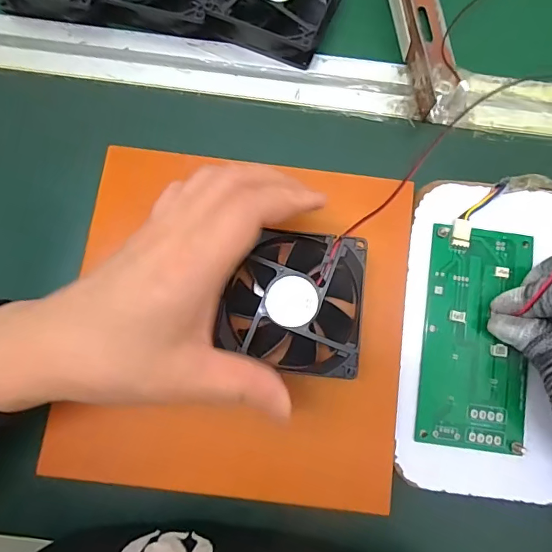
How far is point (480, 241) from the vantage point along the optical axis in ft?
0.903

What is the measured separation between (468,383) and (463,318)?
0.039 m

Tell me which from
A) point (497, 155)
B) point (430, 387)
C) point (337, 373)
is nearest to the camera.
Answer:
point (337, 373)

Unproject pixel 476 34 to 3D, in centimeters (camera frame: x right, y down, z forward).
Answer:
(21.7, -26.0, 44.8)

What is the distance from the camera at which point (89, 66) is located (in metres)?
0.331

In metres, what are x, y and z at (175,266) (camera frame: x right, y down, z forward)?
(-0.043, -0.004, 0.197)

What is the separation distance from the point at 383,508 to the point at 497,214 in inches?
7.56

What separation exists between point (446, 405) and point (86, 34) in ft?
1.187

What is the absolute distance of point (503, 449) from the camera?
259mm

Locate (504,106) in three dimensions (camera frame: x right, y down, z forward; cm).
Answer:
(16.9, -12.5, 30.7)

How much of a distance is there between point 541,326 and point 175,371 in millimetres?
199

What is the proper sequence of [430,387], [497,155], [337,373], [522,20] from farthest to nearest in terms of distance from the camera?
[522,20] → [497,155] → [430,387] → [337,373]

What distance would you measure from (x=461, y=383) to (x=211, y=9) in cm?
29.9

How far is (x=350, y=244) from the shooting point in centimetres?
25.4

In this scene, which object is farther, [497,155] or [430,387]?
[497,155]

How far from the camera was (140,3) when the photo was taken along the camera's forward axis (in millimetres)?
317

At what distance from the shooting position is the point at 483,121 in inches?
12.00

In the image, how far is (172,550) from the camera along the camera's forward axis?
237mm

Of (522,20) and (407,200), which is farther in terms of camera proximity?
(522,20)

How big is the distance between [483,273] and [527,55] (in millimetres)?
346

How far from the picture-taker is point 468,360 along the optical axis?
0.267 metres

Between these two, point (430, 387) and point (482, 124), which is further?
point (482, 124)

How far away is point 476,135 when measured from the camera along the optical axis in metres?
0.306
